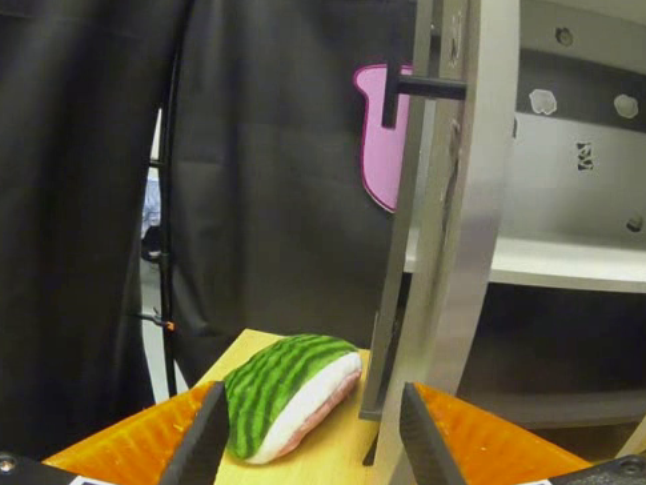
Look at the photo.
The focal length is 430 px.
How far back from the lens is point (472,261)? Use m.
around 0.142 m
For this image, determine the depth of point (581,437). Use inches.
around 19.5 in
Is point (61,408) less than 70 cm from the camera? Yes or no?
yes
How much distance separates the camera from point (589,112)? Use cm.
around 56.2 cm
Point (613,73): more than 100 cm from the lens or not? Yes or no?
no
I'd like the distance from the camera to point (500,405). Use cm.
around 42.0 cm
